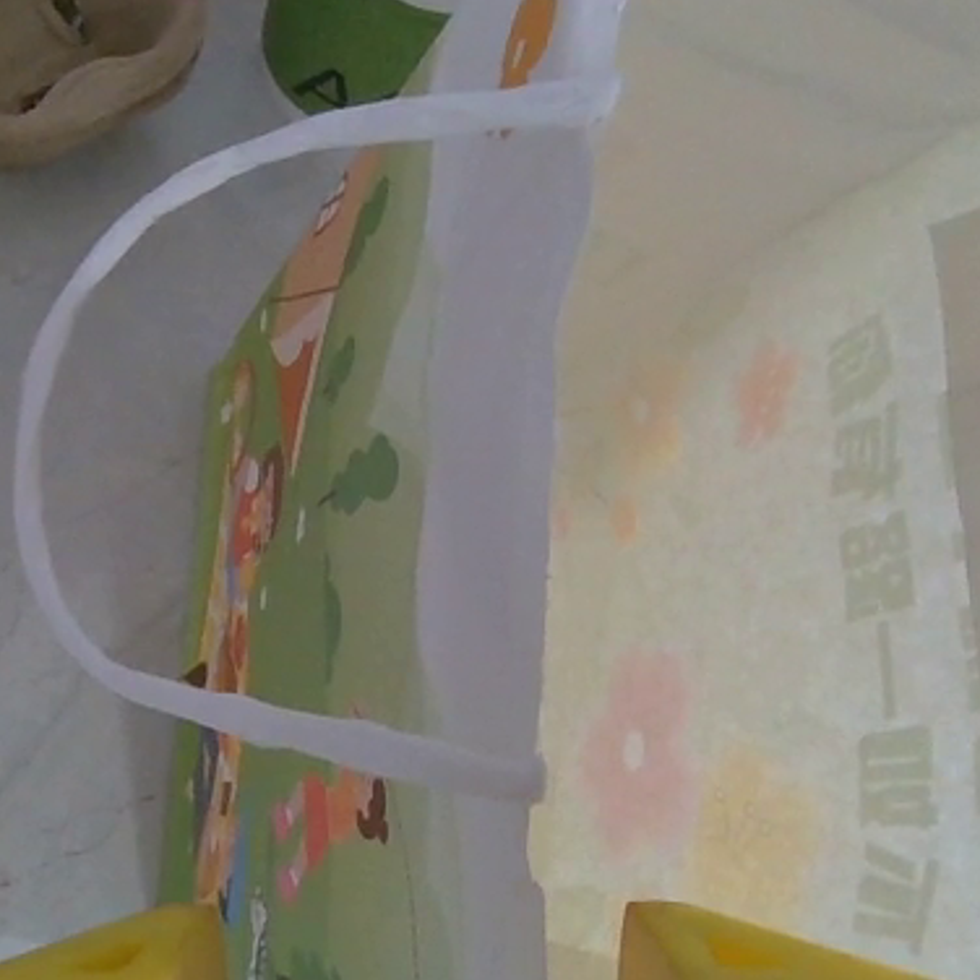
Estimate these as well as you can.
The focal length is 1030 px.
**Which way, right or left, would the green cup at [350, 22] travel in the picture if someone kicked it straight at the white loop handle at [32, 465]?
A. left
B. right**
A

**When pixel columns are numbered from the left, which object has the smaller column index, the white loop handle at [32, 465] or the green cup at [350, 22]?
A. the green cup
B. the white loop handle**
B

